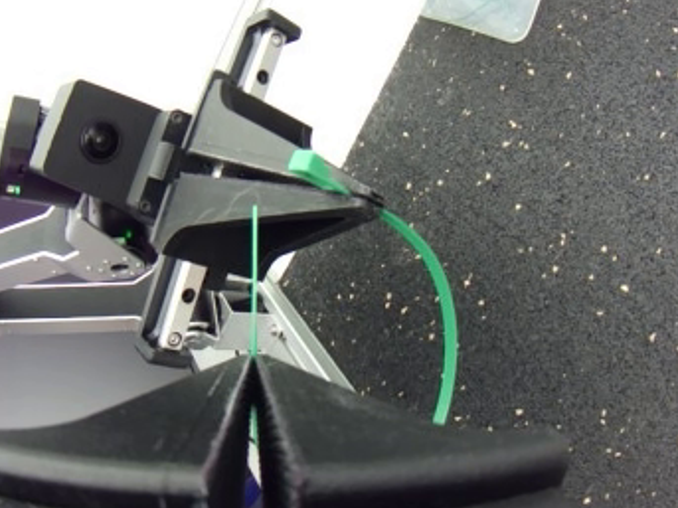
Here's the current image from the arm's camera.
Depth of pixel <431, 97> from the viewer (mm)?
416

What's the camera's distance to pixel <637, 232> (mm)?
271

Report the depth value at pixel <20, 382>. Give it in mm.
1160

How far is it from pixel <536, 412> over to pixel <576, 129> (mm)?
217

i need the depth for pixel <536, 412>
Give it in mm.
309

How far back from the lens is pixel <601, 289> (mm)?
288

Find the depth of pixel <576, 129>. Give it in mm.
311

